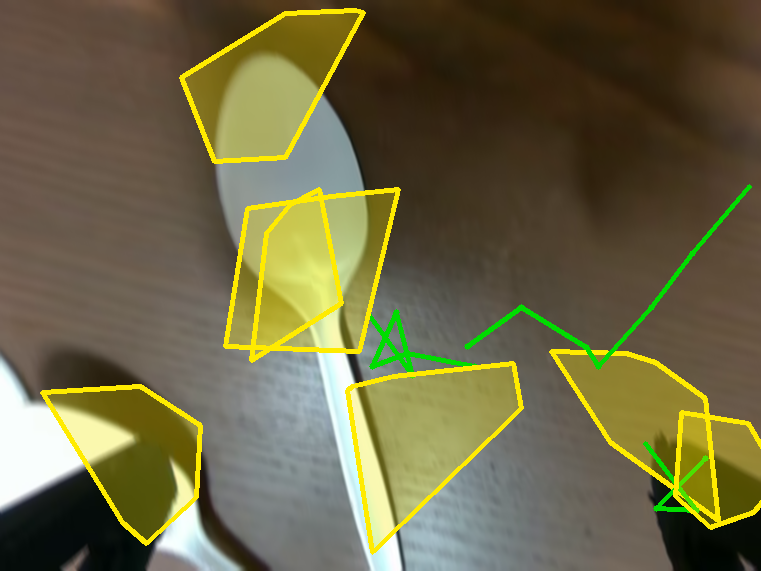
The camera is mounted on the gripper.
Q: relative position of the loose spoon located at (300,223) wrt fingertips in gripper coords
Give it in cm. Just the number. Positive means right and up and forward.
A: -2.7, +2.8, +5.7
